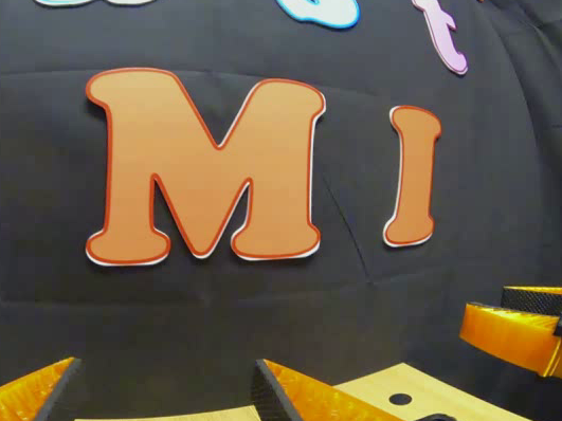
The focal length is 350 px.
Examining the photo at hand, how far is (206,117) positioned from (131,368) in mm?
484

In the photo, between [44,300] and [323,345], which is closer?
[44,300]

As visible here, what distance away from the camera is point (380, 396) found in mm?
697

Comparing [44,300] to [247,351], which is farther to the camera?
[247,351]

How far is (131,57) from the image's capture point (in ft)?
1.33

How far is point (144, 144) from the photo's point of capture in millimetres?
423

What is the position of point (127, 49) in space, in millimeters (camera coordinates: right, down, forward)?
(-199, -271, 402)

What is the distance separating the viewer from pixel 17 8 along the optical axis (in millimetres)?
309

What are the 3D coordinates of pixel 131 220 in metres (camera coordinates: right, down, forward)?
(-0.201, 0.015, 0.428)

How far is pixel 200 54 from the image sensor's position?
1.468 feet

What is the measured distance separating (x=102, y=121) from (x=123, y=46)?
13.6 cm

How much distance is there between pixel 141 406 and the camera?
1.633 feet

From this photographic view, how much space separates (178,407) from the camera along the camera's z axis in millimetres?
528

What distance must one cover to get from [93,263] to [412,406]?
0.79m

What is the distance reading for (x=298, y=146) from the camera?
54.0cm

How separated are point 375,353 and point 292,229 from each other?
0.44 metres

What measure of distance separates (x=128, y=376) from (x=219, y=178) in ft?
1.36

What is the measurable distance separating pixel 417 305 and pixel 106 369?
0.70 meters

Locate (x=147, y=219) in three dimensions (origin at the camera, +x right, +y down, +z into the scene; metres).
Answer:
(-0.182, 0.013, 0.438)

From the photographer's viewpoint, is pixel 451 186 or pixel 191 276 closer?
pixel 191 276

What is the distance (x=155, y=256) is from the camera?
1.481 ft

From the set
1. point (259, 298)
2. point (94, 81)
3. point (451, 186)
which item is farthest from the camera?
point (451, 186)

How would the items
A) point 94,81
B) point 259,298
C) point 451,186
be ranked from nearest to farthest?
point 94,81, point 259,298, point 451,186
